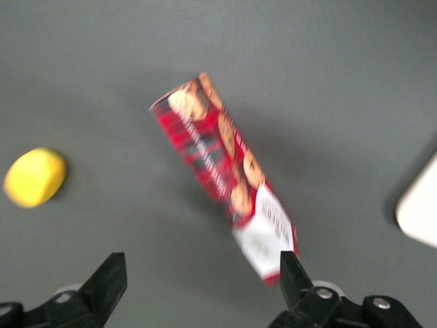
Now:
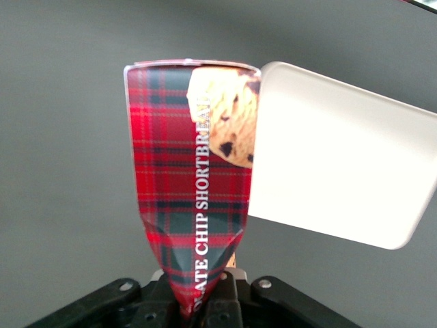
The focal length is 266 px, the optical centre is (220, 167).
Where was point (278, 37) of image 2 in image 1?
out of view
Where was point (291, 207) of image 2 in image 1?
out of view
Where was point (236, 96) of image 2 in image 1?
moved
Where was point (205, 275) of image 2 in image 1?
moved
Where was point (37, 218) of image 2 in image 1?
[132, 197]
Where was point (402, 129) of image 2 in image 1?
out of view
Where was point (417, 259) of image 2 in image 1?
out of view
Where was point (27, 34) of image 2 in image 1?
out of view
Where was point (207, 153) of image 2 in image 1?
moved
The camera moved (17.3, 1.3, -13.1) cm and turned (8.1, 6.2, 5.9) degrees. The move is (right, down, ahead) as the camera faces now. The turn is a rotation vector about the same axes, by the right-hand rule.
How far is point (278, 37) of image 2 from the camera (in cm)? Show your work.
Match in image 1: out of view, so can't triangulate
Depth by eye: about 42.1 cm
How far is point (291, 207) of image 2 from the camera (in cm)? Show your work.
Match in image 1: out of view, so can't triangulate
Depth by eye: about 48.4 cm
